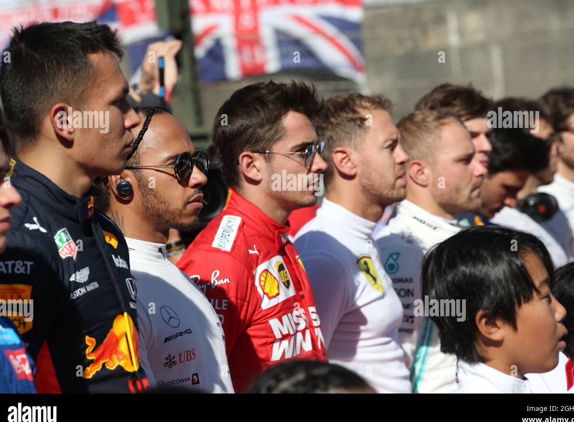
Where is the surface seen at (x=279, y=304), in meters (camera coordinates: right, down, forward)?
(-0.03, 0.35, 2.99)

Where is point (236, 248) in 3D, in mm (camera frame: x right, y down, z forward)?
(-192, 142, 2986)

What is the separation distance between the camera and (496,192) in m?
5.20

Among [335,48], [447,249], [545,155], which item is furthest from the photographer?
[335,48]

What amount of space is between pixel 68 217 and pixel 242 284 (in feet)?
3.00

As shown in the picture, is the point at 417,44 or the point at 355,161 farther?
the point at 417,44

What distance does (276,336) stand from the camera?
2930 millimetres

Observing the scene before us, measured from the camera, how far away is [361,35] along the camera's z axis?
21.6 feet

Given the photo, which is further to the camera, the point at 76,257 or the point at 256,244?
the point at 256,244

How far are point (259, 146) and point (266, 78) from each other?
307 centimetres

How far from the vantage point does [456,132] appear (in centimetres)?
450

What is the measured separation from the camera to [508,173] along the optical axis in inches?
207

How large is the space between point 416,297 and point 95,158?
7.16 feet

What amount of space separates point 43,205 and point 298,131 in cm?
146

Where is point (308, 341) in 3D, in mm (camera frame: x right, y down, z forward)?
(84, 507, 3050)

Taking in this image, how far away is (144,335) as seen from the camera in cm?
248

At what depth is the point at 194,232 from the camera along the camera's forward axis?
152 inches

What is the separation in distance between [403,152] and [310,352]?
1.35 metres

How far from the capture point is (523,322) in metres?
2.73

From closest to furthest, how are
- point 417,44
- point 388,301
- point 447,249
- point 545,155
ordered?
1. point 447,249
2. point 388,301
3. point 545,155
4. point 417,44

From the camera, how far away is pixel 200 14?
5.91 metres

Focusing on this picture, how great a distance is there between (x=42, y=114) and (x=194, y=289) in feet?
2.74

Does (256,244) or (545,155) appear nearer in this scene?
(256,244)
